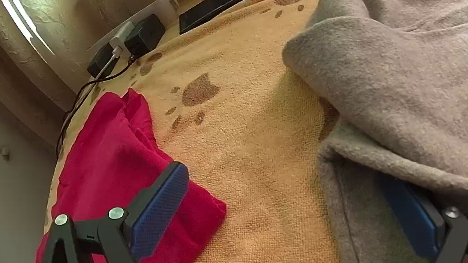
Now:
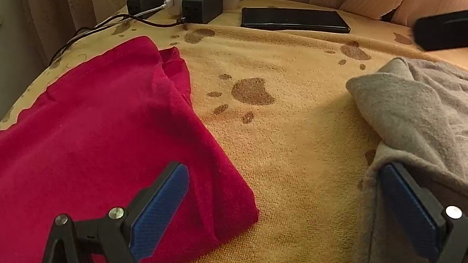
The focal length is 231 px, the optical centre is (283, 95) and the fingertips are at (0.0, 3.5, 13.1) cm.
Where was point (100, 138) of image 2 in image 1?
[99, 195]
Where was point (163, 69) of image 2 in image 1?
[124, 113]
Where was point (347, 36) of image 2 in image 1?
out of view
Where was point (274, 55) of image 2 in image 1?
[213, 44]
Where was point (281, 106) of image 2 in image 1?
[226, 91]
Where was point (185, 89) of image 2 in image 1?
[144, 120]
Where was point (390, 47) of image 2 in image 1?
out of view
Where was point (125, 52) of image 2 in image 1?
[98, 115]
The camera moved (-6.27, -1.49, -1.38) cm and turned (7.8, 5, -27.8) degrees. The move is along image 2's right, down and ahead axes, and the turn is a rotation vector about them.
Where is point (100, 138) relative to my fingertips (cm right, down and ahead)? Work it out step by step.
In image 1: (99, 195)
Lens distortion: too large to triangulate
Depth by eye ≈ 12.7 cm
Right of the camera ≈ -13.4 cm
Down from the camera ≈ 3.1 cm
From the fingertips = (right, down, depth) − fingertips = (-13.4, 3.1, 12.7) − (0.0, 3.5, 13.1) = (-13.4, -0.4, -0.4) cm
Would the fingertips close on that exact spot? no
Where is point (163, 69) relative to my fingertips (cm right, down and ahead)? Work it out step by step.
In image 1: (124, 113)
Lens distortion: too large to triangulate
Depth by eye ≈ 20.4 cm
Right of the camera ≈ -11.9 cm
Down from the camera ≈ -2.6 cm
From the fingertips = (right, down, depth) − fingertips = (-11.9, -2.6, 20.4) − (0.0, 3.5, 13.1) = (-11.9, -6.1, 7.3) cm
Would the fingertips close on that exact spot? no
